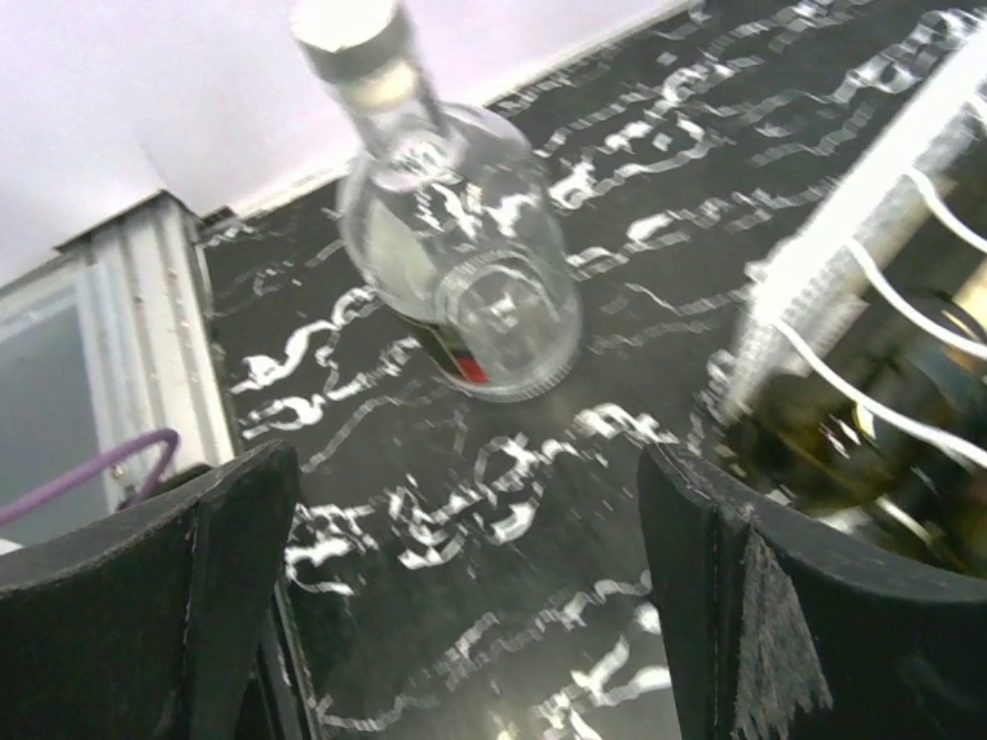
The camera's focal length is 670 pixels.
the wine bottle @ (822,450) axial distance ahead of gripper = 7.3 cm
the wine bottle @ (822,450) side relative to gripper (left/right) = Right
